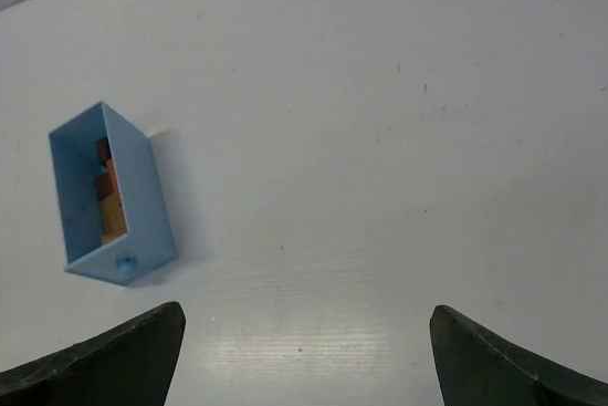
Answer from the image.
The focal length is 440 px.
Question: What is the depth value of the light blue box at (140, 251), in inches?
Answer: It's roughly 16.1 inches from the lens.

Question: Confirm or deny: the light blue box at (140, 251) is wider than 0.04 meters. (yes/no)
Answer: Yes

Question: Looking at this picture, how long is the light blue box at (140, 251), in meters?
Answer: Around 0.185 meters, longest side.

